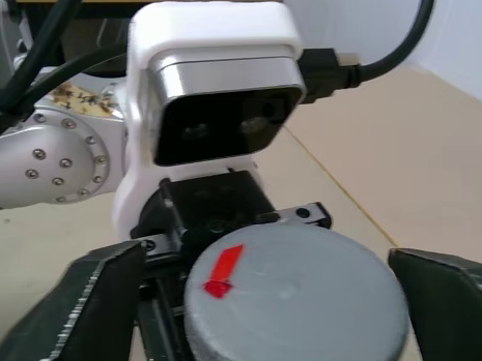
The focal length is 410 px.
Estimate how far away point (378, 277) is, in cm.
9.2
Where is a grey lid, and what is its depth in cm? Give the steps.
Location: (294, 312)
Endpoints: (186, 320), (407, 320)
Size in pixels = 407 − 186 = 221 px
Physical size ≈ 4.6 cm
Depth = focal length × physical size / size in pixels = 410 × 4.6 / 221 = 8.5 cm
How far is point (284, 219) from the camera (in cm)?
14.6
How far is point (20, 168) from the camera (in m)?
0.193
